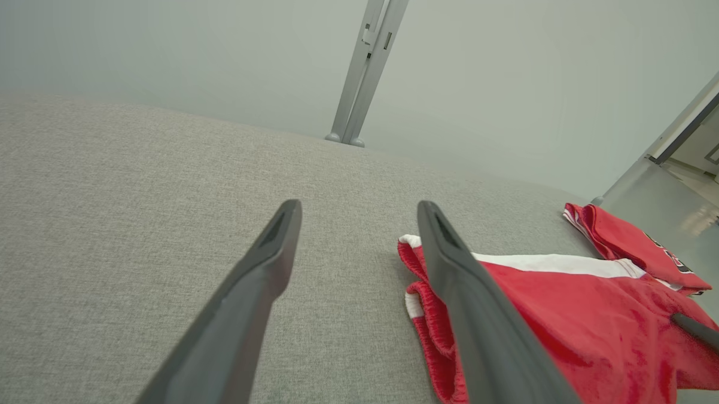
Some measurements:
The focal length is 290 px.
Along the viewing direction, how far away is the spot at pixel (231, 177)?
Its depth is about 293 mm.
The spot at pixel (481, 367) from the spot at pixel (231, 177), distance?
About 285 mm apart.
What's the camera depth reading for the spot at pixel (34, 310)?
Somewhere near 157 mm.
How far from the camera would you say the spot at pixel (378, 245) is?
The spot at pixel (378, 245) sits about 286 mm away.
What depth does the camera see the spot at pixel (481, 367) at?
Somewhere near 63 mm.
